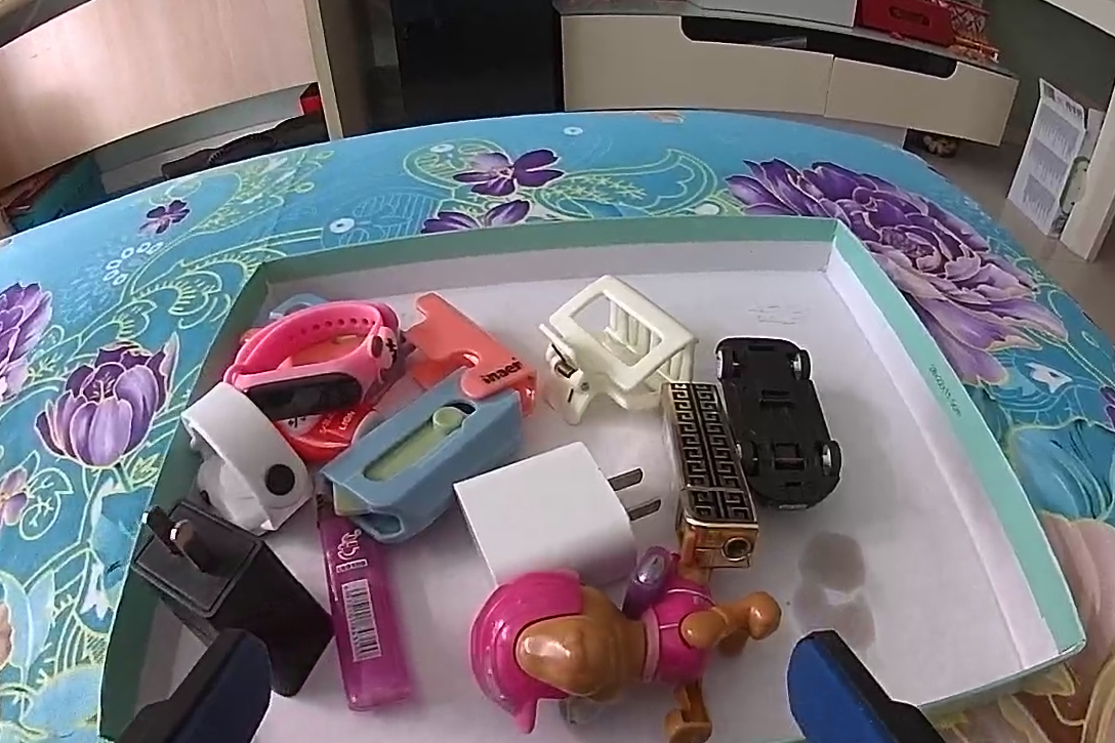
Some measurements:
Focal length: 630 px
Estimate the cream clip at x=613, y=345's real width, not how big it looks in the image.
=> 5.3 centimetres
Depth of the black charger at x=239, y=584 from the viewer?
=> 14.4 centimetres
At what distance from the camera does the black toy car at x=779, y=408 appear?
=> 19.9 centimetres
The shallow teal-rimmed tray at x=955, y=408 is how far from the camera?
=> 19.8 centimetres
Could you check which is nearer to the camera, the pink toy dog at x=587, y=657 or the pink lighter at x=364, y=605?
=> The pink toy dog
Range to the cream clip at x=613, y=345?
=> 22.4 centimetres
